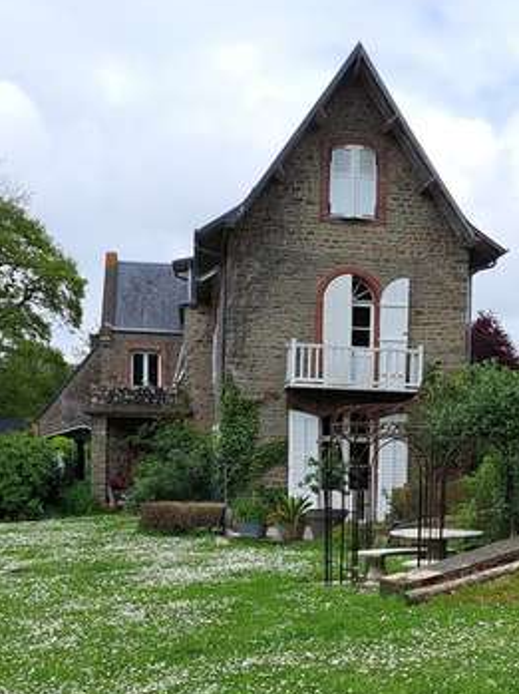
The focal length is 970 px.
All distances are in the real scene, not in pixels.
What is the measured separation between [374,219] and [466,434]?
12.1 m

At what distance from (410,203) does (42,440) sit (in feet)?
43.2

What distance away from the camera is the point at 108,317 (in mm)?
37757

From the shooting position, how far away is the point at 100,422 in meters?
31.5

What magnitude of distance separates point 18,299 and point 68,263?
2952 millimetres

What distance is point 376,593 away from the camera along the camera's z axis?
1138 centimetres

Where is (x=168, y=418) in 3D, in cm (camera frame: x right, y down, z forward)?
(-277, 225, 3029)

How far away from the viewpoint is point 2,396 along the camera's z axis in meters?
49.2

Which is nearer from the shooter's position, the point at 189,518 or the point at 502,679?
the point at 502,679

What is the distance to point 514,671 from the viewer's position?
7.12 meters

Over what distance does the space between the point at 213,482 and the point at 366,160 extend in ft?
29.0

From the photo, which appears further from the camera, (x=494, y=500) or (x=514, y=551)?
(x=494, y=500)

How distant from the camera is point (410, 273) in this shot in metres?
24.6

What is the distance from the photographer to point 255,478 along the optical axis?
23.4m

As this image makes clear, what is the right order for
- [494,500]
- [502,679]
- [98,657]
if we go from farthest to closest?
[494,500] > [98,657] > [502,679]

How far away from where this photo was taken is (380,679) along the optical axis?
7.30 m

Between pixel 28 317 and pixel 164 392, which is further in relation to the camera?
pixel 28 317

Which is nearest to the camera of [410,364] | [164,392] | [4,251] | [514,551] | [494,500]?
[514,551]

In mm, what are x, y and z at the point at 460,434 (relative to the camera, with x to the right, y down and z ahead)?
(2824, 1219, 13427)

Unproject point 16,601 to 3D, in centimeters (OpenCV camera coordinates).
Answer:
(-328, 346, 1323)

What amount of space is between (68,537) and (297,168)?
10.4 meters

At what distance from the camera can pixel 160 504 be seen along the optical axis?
21978mm

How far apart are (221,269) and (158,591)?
13206 millimetres
